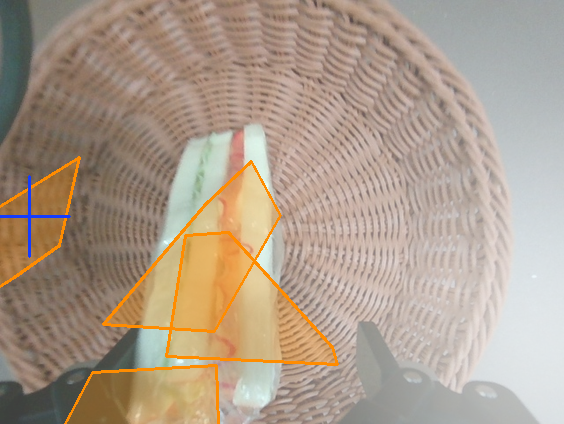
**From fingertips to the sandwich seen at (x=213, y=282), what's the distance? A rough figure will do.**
About 0.04 m

